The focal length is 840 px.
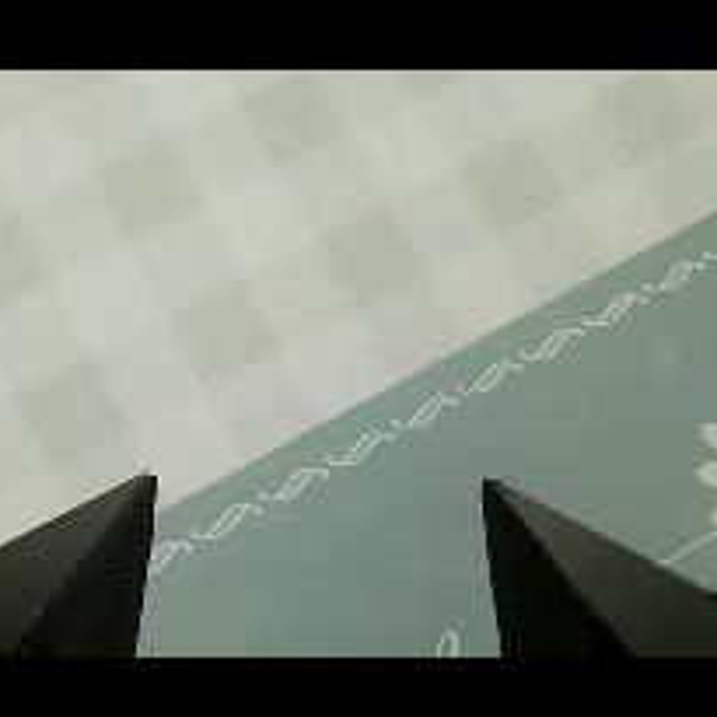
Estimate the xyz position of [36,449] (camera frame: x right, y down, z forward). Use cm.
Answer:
(-14.2, 4.0, 36.5)

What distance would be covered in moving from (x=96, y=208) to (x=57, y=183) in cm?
2.1

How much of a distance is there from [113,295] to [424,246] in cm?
14.6

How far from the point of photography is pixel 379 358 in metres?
0.389

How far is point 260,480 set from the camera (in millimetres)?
375

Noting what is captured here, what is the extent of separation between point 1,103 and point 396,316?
20.7 cm

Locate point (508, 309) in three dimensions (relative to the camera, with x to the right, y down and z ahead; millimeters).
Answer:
(71, -23, 399)

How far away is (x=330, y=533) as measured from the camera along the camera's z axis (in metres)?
0.376

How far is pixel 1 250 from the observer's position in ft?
1.229

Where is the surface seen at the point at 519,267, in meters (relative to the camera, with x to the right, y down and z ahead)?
(0.076, -0.043, 0.402)

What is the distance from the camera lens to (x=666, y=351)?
40.6 centimetres

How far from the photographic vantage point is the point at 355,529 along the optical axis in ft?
1.237

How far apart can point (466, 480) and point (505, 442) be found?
0.084 feet

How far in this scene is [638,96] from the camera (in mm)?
421

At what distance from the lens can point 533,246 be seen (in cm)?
40.5

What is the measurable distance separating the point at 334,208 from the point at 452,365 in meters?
0.092

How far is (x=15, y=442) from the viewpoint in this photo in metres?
0.365

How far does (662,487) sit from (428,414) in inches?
4.55
